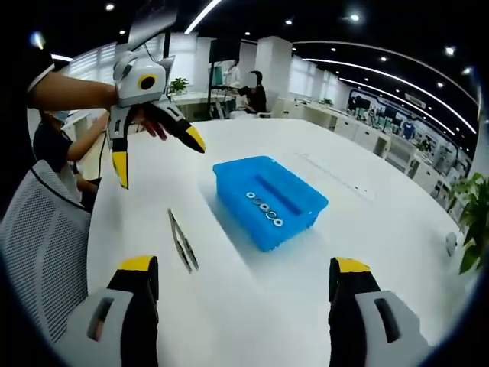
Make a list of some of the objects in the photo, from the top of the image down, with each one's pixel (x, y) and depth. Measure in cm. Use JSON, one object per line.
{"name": "green potted plant", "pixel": [178, 86], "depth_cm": 239.0}
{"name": "blue plastic basket", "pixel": [295, 202], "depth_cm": 28.0}
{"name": "metal washer", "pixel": [270, 215], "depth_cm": 26.0}
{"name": "metal tweezers", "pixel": [175, 227], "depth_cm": 22.2}

